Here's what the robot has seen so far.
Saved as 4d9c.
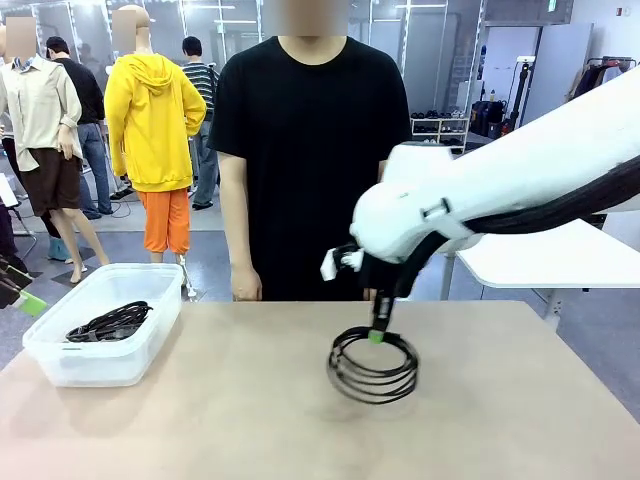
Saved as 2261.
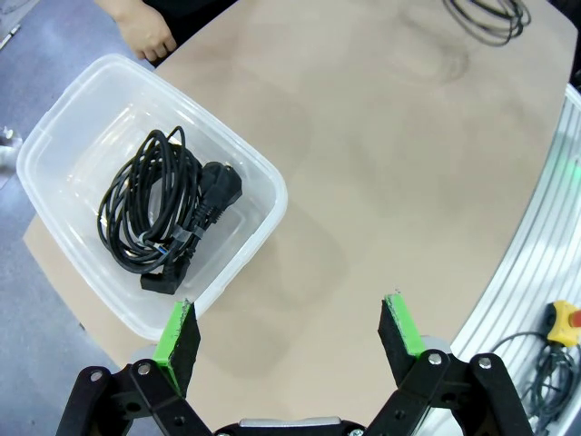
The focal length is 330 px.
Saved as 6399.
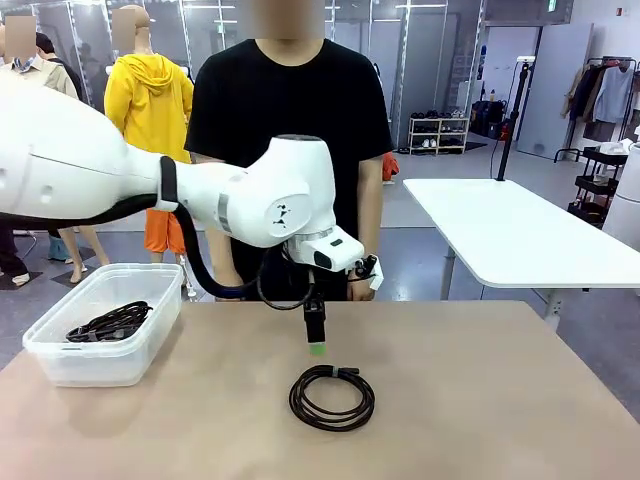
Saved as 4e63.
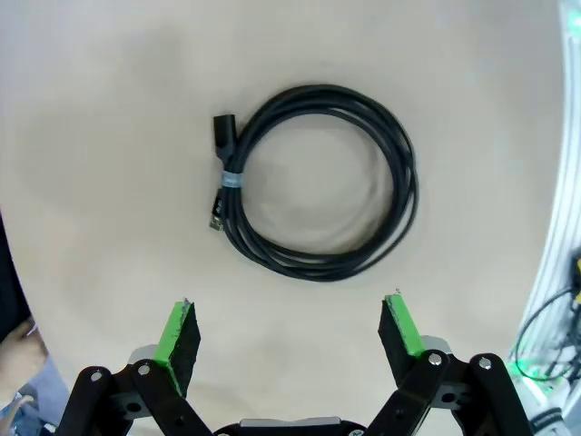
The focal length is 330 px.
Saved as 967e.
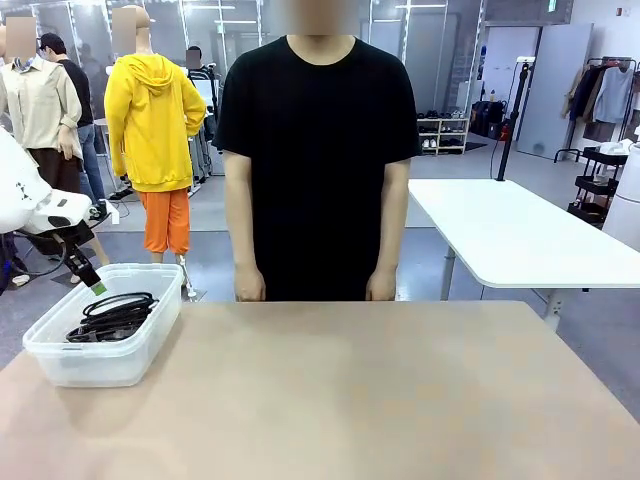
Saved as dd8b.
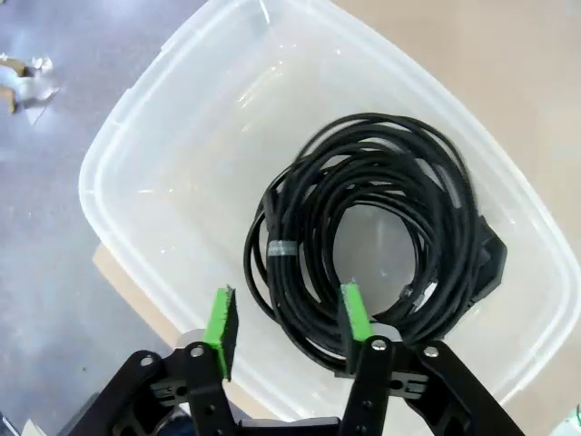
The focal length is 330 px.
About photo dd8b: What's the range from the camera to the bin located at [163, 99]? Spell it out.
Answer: twenty-one centimetres
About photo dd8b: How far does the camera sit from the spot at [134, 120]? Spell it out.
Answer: twenty centimetres
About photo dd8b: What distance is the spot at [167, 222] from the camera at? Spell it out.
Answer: twenty-eight centimetres
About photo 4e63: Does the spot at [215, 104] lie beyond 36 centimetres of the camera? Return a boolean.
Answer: false
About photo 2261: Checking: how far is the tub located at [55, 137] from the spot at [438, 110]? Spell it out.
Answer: fifty-five centimetres
